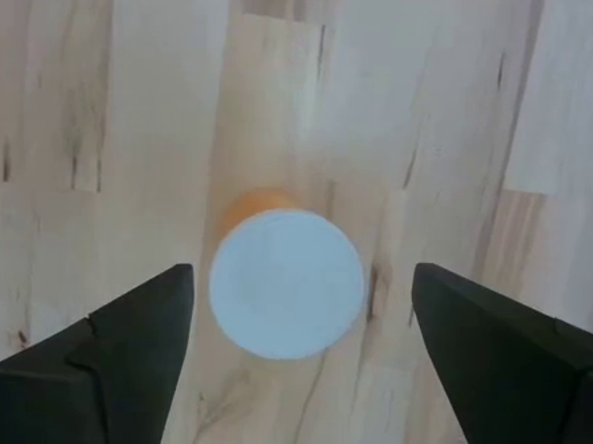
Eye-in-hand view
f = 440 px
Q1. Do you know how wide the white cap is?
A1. 4cm

